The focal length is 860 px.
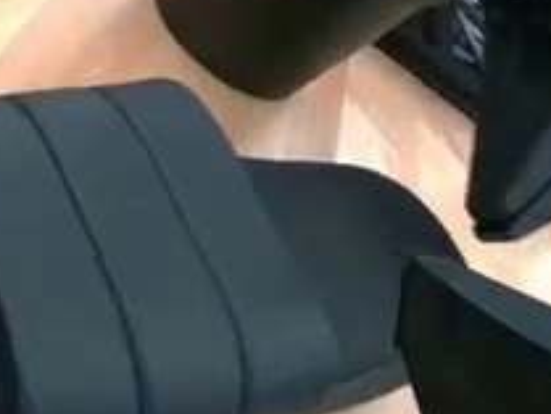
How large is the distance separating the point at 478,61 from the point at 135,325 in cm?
37.8

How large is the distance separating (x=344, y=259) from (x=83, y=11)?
13.7cm

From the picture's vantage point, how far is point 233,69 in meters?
0.349

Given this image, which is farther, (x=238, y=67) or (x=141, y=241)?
(x=238, y=67)

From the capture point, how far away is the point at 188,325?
0.172 m

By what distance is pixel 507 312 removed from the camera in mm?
93

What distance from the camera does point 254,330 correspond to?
18.2 cm

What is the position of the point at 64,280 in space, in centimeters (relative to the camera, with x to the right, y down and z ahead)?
(-4.0, 1.4, 15.9)

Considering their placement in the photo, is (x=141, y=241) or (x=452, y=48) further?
(x=452, y=48)

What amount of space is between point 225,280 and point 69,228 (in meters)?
0.036

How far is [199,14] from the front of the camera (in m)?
0.340

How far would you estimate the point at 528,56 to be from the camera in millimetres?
229

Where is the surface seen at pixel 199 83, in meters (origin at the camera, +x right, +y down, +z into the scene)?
(-0.031, -0.050, 0.341)

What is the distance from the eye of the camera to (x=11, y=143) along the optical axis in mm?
172

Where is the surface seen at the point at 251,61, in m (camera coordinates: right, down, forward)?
(-0.011, -0.058, 0.345)

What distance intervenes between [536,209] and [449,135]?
264 millimetres

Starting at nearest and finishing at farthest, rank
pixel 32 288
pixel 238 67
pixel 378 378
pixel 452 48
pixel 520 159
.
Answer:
pixel 32 288 → pixel 520 159 → pixel 378 378 → pixel 238 67 → pixel 452 48

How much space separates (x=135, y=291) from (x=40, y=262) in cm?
2.0

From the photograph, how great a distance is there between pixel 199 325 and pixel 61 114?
0.056 meters

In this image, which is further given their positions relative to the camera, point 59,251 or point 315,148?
point 315,148

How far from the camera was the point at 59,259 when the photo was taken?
16.1 cm

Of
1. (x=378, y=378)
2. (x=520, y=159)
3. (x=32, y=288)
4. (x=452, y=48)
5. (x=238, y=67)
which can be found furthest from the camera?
(x=452, y=48)

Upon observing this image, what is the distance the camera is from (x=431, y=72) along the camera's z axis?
0.490 m
